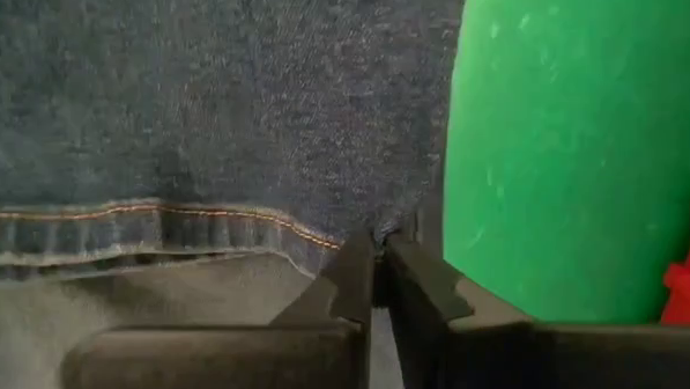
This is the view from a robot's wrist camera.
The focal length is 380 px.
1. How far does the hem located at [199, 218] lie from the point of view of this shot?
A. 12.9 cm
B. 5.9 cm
A
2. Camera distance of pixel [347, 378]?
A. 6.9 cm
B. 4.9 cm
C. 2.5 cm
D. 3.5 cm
D
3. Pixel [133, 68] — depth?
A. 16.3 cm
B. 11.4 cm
B
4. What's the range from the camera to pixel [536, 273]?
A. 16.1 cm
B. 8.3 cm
A
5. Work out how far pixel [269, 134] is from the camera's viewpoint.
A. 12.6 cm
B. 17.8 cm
A
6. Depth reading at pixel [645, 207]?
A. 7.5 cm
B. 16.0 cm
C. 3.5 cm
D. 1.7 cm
B
